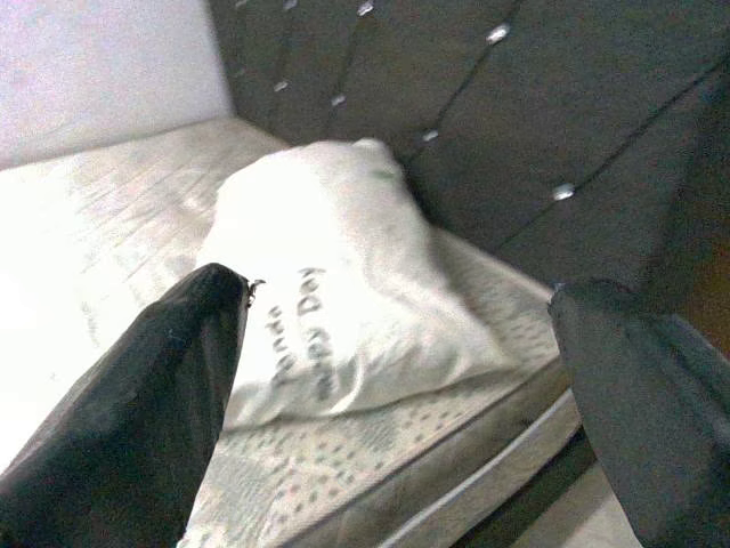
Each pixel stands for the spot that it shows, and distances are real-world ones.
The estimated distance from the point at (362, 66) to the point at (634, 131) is 0.53m.
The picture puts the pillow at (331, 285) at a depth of 0.52m.
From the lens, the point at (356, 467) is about 0.50m away.
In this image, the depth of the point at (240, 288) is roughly 0.10m.
